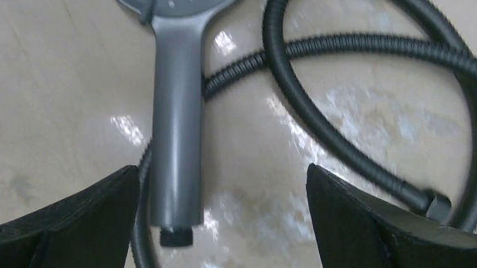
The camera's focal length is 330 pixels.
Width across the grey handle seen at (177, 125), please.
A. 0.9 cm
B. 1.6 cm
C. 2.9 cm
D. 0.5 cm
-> C
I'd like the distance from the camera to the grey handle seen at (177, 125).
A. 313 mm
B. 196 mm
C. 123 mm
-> B
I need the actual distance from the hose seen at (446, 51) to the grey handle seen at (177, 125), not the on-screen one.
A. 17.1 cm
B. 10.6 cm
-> A
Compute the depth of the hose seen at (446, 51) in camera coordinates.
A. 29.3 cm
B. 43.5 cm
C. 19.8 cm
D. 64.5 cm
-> C
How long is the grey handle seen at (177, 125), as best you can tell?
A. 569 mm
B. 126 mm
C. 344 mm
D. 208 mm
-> B
